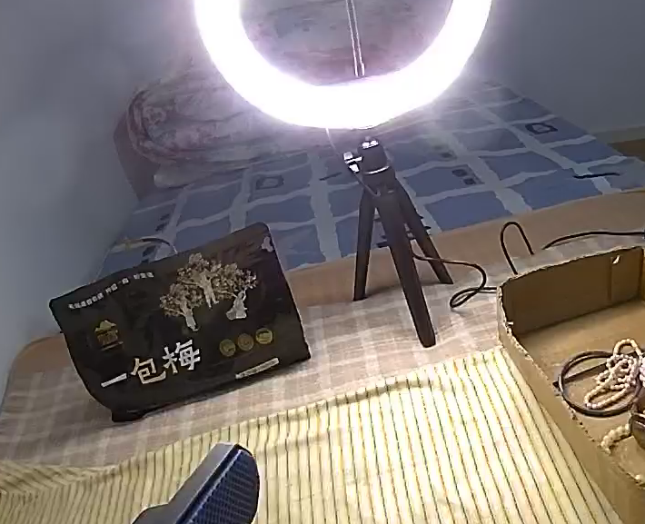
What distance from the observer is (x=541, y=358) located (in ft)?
1.537

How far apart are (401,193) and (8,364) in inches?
22.90

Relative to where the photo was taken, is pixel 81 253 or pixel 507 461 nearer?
pixel 507 461

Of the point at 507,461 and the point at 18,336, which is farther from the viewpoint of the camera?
the point at 18,336

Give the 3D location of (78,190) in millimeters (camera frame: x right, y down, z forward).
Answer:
(-490, -141, 1028)

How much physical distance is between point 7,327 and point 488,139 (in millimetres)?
966

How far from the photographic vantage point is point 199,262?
0.522m

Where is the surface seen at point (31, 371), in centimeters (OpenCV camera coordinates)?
(-40.7, 13.6, 68.1)

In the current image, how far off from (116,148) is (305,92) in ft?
2.970

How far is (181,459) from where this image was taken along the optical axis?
48.4 centimetres

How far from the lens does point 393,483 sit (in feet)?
1.323

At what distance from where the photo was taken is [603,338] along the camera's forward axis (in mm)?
467

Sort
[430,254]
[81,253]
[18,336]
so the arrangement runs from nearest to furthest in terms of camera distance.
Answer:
[430,254]
[18,336]
[81,253]

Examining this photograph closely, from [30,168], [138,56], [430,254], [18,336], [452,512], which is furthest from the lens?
[138,56]

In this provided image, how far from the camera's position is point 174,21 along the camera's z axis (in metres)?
1.564

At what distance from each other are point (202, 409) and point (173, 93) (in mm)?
868

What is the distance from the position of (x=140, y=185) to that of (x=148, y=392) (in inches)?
34.45

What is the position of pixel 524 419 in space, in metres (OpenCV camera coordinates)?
(0.160, 0.128, 0.419)

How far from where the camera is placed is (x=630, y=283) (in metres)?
0.496

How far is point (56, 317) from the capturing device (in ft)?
1.687

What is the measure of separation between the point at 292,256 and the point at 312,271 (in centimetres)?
9.1

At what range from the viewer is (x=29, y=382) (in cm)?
66.4

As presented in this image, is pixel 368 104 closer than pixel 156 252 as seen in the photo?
Yes
